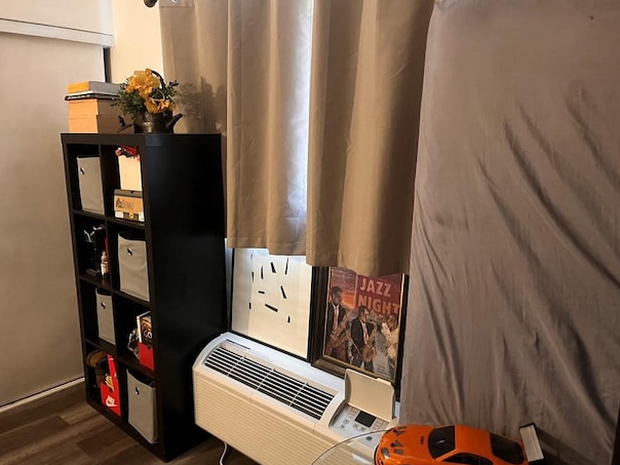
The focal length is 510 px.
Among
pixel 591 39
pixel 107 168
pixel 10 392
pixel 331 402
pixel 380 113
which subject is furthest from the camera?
pixel 10 392

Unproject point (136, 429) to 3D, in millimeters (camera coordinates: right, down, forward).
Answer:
(-686, 777, 1984)

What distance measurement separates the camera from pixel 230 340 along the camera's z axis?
1951mm

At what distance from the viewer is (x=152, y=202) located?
1649 mm

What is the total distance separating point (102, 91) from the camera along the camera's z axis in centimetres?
182

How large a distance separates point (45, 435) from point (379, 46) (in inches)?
76.6

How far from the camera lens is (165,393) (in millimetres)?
1844

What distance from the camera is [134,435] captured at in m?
2.00

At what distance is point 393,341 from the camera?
5.13 ft

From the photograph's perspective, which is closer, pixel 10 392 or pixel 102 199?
pixel 102 199

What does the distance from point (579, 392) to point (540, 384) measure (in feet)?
0.22

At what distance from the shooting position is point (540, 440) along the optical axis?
0.97 m

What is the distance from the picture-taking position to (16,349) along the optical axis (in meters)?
2.22

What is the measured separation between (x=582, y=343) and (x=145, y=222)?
1301 millimetres

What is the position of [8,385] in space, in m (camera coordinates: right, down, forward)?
(-1.33, 0.67, 2.22)

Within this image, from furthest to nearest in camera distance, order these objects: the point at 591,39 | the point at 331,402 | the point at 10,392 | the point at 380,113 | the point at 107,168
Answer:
1. the point at 10,392
2. the point at 107,168
3. the point at 331,402
4. the point at 380,113
5. the point at 591,39

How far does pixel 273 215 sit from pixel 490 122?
783mm

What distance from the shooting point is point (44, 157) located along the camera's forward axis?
2165 millimetres

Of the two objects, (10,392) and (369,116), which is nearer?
(369,116)

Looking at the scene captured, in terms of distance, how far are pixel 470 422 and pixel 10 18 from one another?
2.12m

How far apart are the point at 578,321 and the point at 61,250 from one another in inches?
83.7

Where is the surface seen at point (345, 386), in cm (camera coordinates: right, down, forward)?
(11, 46, 152)
